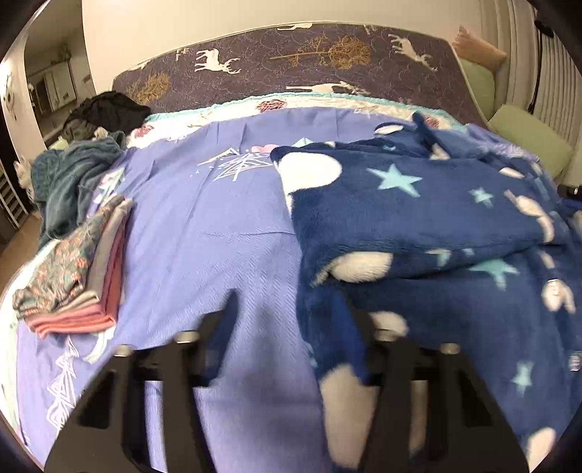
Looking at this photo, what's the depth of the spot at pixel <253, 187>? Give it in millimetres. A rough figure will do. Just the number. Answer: 247
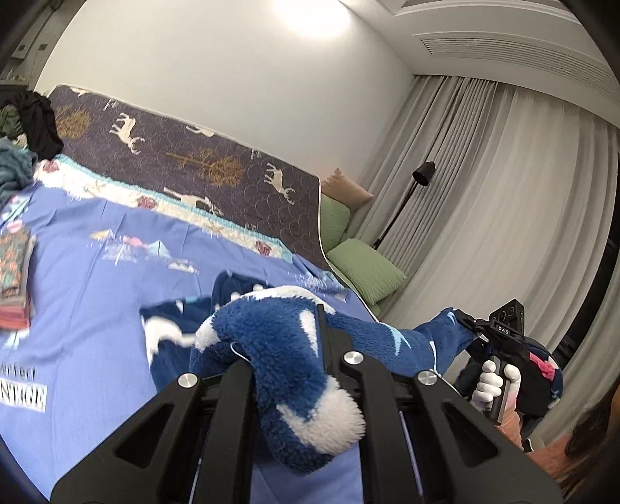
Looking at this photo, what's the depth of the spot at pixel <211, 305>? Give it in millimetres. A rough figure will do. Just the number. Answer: 409
